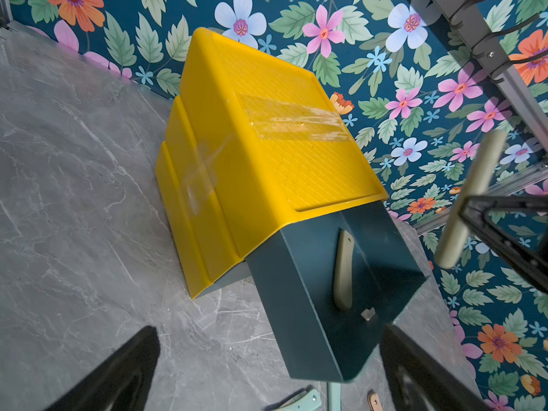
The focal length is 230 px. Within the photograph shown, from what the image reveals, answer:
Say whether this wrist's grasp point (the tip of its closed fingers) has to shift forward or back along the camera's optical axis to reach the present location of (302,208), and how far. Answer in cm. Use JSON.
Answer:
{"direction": "forward", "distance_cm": 8.6}

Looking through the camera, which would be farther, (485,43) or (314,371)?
(485,43)

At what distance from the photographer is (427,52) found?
17.34 inches

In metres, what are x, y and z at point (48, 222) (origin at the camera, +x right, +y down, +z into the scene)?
(-0.267, 0.018, 0.272)

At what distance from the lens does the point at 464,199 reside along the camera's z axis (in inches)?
6.50

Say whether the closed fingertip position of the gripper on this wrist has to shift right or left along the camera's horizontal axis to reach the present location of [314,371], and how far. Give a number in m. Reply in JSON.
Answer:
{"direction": "right", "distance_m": 0.028}

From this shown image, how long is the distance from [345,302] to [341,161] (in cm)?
14.2

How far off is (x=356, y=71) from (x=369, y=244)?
1.125 feet

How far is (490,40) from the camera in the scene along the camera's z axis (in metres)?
0.385

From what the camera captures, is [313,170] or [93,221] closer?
[313,170]

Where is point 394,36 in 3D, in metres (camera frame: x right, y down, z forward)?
(0.218, -0.288, 0.417)

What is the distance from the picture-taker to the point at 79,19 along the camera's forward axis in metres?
0.388

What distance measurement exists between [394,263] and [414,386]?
0.783 feet

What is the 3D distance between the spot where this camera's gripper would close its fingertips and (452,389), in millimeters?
59

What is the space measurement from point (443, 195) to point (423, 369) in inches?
34.30

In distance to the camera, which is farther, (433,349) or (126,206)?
(433,349)

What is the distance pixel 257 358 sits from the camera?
0.326 m

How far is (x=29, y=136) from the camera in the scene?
1.000 feet

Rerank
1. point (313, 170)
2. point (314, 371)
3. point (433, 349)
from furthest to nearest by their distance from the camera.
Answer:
point (433, 349)
point (313, 170)
point (314, 371)

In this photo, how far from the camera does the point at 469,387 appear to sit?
1.879 feet

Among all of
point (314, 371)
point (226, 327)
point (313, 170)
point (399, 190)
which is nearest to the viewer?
point (314, 371)

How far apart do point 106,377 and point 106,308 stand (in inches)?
9.82

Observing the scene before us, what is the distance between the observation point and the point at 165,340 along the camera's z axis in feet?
0.909

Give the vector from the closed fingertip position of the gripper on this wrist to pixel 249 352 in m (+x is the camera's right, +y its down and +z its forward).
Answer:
(-0.035, 0.144, 0.229)

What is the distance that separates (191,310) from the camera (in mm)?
309

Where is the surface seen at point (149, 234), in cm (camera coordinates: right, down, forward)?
(-17.7, 3.9, 32.7)

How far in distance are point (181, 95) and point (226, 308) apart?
27.2 centimetres
